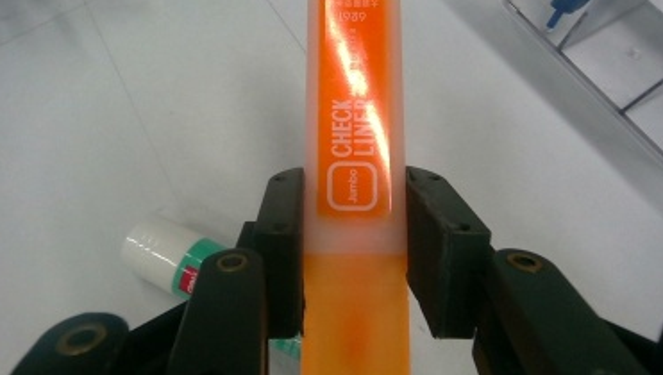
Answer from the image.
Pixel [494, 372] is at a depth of 6.4 cm.
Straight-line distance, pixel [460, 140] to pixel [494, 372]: 13.3 cm.
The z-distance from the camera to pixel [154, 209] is 17.9 cm.
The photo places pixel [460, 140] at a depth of 18.2 cm.
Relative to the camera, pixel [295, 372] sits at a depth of 15.4 cm.
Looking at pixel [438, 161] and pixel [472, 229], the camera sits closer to pixel [472, 229].
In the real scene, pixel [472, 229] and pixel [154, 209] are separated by 15.4 cm, point to point.
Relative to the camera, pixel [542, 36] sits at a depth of 19.4 cm.
